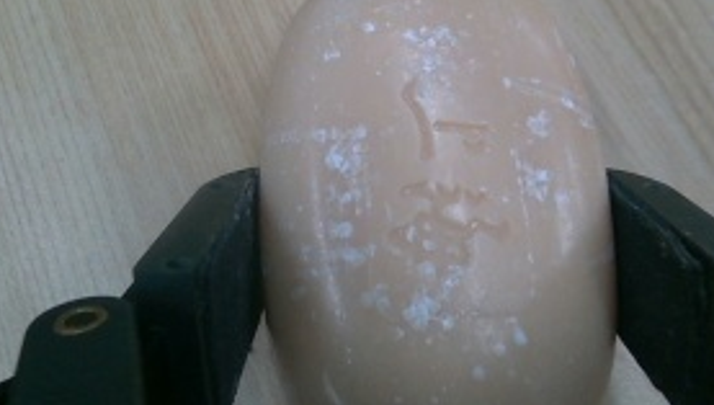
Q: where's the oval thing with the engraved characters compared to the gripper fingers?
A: it's between the two dark gripper fingers.
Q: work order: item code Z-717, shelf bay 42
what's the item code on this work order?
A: Z-717
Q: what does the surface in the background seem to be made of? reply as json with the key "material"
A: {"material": "wood"}
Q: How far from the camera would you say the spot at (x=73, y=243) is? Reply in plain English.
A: About 124 mm.
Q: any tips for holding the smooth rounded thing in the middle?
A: grip it gently but firmly, it may be slippery
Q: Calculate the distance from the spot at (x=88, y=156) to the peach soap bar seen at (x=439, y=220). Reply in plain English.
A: About 89 mm apart.
